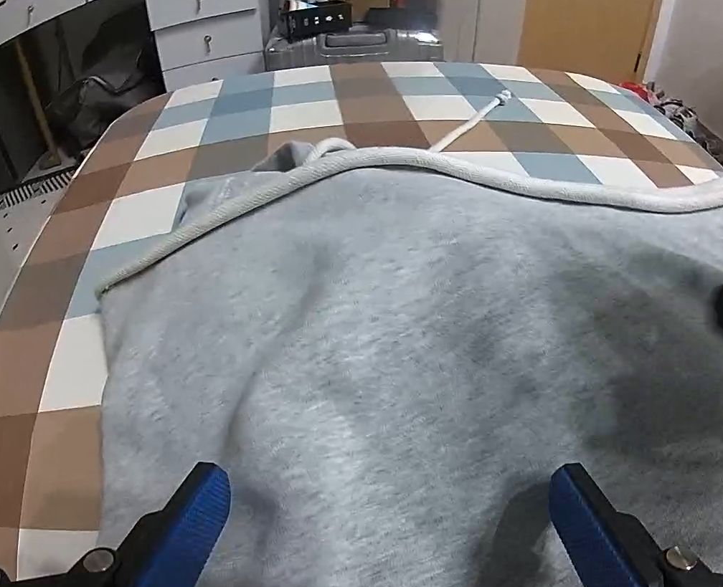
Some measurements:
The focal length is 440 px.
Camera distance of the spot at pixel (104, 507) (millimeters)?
The spot at pixel (104, 507) sits about 128 mm away.

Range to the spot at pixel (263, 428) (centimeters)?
Somewhere near 12.8 cm.

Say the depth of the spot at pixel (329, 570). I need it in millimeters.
Approximately 102 mm.

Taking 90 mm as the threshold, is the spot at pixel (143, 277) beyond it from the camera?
yes

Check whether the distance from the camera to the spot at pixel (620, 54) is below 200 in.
yes

